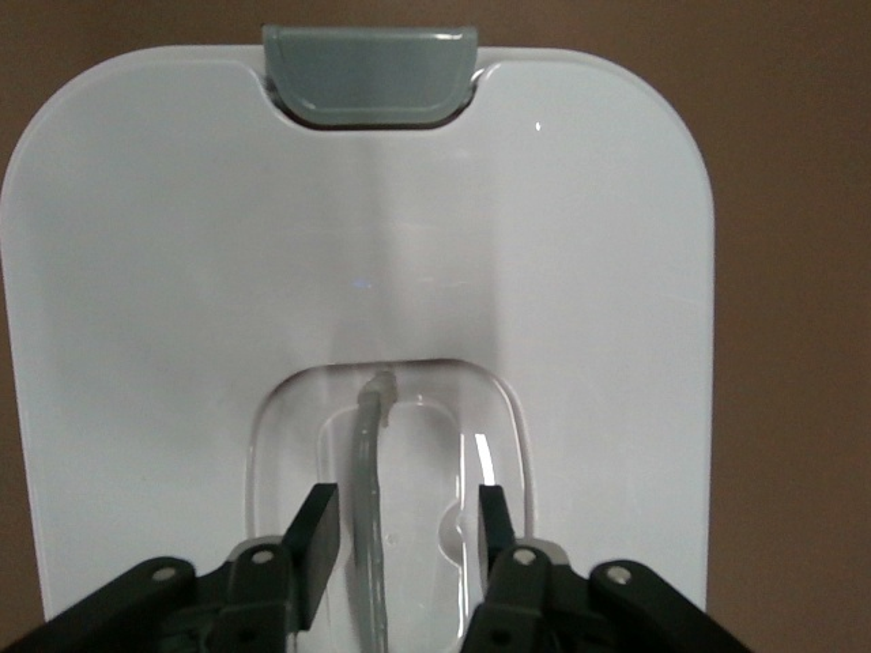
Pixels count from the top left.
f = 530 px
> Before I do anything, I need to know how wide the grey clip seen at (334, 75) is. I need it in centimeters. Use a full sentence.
The span of the grey clip seen at (334, 75) from edge to edge is 3cm.
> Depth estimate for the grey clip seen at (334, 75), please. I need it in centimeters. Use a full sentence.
The range from the camera to the grey clip seen at (334, 75) is 16cm.
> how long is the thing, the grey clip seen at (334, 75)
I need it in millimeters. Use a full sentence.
Based on the photo, the length of the grey clip seen at (334, 75) is estimated at 60mm.
